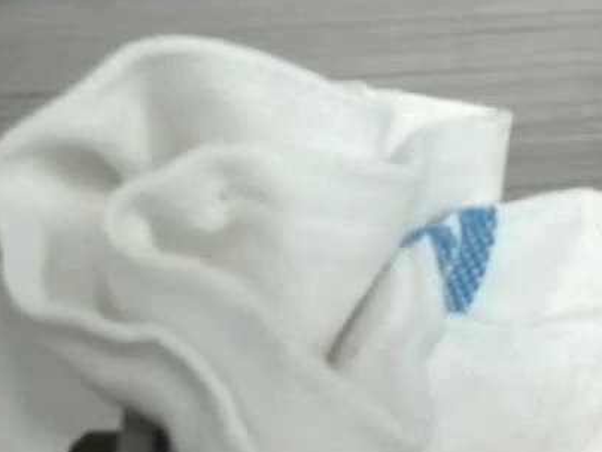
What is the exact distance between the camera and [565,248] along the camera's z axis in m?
0.206

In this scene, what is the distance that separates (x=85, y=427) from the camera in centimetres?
17.9

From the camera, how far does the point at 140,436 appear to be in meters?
0.143

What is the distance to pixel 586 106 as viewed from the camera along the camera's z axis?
22.3 cm

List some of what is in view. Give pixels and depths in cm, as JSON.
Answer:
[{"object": "crumpled white dish cloth", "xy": [260, 227], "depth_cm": 15.3}]

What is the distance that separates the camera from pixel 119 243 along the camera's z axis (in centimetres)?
14.5

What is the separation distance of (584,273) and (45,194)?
103mm

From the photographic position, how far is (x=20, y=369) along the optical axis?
18.2 cm

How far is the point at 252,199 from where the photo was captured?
15.4 centimetres

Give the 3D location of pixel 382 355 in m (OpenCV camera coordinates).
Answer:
(0.012, 0.019, 0.161)

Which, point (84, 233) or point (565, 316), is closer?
point (84, 233)

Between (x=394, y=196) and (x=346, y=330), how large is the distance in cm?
2.1

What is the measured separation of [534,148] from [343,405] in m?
0.090

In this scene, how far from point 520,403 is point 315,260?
0.066 m

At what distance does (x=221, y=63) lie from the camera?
0.535ft

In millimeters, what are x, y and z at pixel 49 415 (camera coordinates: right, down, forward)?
(-43, 32, 181)

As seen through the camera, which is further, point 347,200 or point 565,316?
point 565,316
